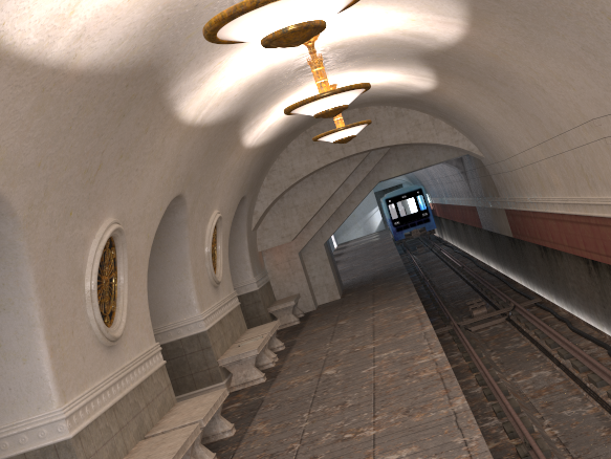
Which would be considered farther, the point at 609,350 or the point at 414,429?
the point at 609,350

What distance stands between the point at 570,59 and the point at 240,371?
6989 millimetres

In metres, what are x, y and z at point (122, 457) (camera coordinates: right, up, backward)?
(-1.65, -2.06, -8.51)

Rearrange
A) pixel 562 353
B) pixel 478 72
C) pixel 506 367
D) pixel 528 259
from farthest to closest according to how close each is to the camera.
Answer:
1. pixel 528 259
2. pixel 506 367
3. pixel 562 353
4. pixel 478 72

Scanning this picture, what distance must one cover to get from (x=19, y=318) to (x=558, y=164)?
820 cm

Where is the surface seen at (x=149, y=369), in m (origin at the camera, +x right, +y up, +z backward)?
(-1.68, -1.51, -10.18)

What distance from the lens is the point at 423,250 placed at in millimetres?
44746

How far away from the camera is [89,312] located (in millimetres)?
8615

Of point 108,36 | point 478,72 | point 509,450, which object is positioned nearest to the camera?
point 108,36

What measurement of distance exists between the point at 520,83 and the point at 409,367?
12.3 ft

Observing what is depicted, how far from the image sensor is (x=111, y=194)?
29.3ft

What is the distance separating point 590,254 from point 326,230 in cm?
1002

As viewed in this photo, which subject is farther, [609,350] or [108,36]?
[609,350]

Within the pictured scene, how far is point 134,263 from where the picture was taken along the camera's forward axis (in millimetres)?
10311

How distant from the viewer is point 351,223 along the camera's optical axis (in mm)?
57677

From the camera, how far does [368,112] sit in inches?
778

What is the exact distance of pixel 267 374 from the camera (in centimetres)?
1414

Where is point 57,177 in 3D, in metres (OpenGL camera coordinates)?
(-1.90, 0.40, -7.30)

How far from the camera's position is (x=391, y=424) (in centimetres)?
862

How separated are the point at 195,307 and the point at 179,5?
7079 mm

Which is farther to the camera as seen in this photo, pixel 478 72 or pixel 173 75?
pixel 478 72

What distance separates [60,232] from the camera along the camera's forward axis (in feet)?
25.4

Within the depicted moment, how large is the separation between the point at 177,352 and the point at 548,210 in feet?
21.0
